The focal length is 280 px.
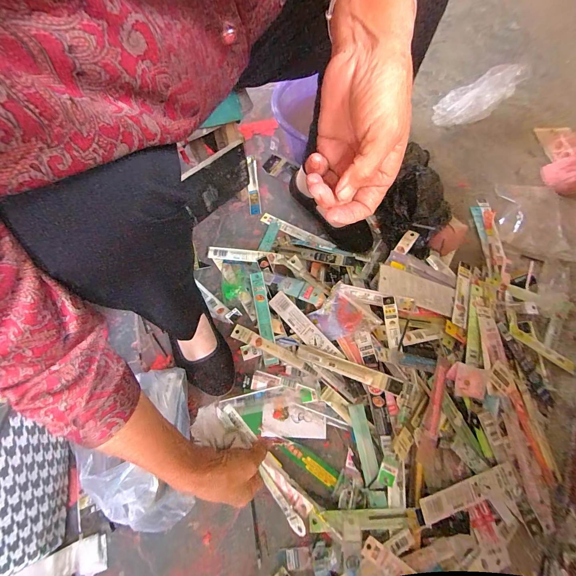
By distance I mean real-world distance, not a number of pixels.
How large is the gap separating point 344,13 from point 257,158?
53.3 centimetres

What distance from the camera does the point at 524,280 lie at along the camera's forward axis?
24.14 inches

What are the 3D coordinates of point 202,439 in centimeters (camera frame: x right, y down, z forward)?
(-10.7, 19.0, 35.4)

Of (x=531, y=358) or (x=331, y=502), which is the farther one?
(x=531, y=358)

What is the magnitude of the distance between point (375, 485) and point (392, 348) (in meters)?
0.213

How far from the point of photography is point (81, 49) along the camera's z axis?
0.117 metres

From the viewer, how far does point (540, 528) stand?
0.445 m

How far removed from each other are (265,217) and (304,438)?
449 mm

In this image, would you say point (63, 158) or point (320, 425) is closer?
point (63, 158)

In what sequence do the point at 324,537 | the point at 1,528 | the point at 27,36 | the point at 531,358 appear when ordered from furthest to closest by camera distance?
the point at 531,358
the point at 324,537
the point at 1,528
the point at 27,36

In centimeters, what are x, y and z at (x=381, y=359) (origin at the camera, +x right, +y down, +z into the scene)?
(15.2, 11.7, 46.0)

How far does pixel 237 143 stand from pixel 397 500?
652 mm

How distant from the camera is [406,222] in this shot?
0.589 m

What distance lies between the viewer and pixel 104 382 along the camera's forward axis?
262mm

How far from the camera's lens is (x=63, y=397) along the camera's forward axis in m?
0.234

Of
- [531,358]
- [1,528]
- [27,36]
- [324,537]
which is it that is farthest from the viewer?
[531,358]

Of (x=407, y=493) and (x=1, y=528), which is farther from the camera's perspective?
(x=407, y=493)

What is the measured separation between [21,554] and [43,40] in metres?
0.533

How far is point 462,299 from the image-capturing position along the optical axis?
0.544 metres

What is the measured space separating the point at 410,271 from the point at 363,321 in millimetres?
158

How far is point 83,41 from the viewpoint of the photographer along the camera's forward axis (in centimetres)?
11.7

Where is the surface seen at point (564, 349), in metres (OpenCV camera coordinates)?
(0.546, 0.122, 0.556)

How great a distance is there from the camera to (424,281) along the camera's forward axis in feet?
1.763
